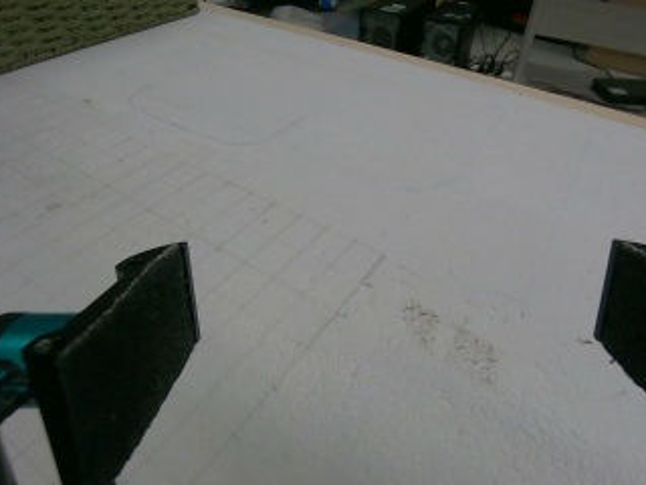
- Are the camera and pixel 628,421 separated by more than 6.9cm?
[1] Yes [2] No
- 1
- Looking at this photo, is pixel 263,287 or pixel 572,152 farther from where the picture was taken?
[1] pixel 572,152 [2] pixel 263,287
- 1
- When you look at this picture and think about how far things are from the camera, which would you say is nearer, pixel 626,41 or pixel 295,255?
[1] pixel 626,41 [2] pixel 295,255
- 2
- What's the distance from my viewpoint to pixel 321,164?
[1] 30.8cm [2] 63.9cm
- 1
